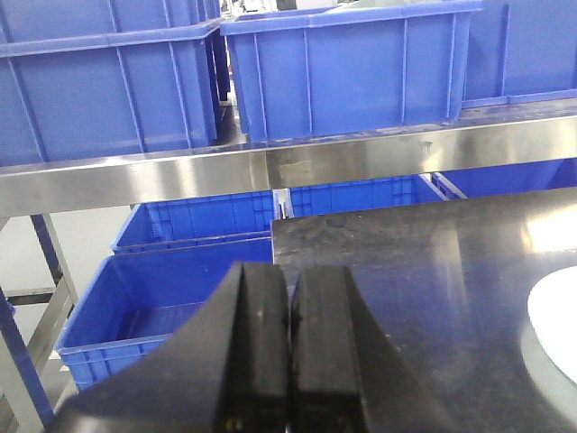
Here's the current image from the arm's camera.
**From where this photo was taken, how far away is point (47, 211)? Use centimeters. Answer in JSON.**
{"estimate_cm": 61.2}

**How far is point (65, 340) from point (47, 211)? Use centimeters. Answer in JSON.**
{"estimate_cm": 37.1}

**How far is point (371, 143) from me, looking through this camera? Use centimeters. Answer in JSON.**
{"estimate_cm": 59.8}

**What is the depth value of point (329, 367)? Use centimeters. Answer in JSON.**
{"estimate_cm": 7.8}

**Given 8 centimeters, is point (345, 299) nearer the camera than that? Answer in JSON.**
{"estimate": false}

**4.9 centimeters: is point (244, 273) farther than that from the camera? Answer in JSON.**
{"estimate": true}

